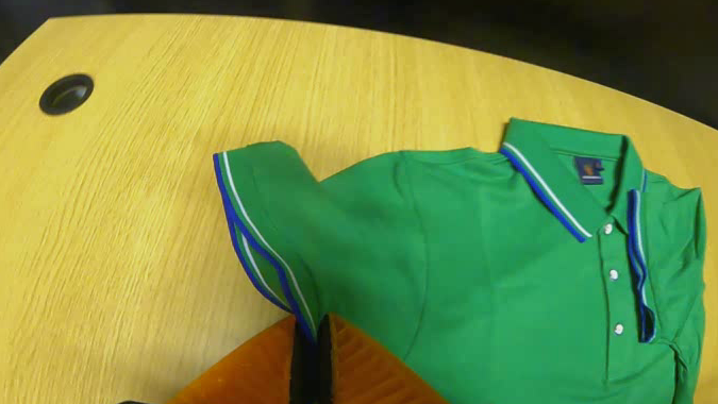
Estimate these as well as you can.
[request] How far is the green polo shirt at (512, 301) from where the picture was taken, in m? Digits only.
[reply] 0.200
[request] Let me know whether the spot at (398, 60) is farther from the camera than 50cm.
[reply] No.
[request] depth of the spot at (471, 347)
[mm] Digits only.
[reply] 182
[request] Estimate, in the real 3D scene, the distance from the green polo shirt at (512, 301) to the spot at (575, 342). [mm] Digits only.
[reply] 74
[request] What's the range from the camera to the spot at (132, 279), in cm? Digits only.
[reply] 16.2
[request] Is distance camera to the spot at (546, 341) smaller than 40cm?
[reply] Yes.
